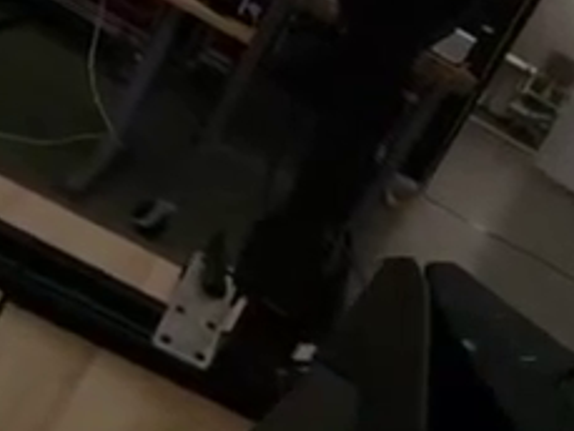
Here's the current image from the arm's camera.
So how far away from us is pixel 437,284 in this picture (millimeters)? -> The camera is 96 mm from pixel 437,284.
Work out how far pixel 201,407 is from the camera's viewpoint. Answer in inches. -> That's 26.1 in.
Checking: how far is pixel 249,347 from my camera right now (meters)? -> 0.685 m from the camera.
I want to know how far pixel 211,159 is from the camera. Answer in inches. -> Somewhere near 144.0 in.
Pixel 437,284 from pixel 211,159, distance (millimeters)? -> Somewhere around 3587 mm.
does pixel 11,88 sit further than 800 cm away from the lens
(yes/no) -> No.
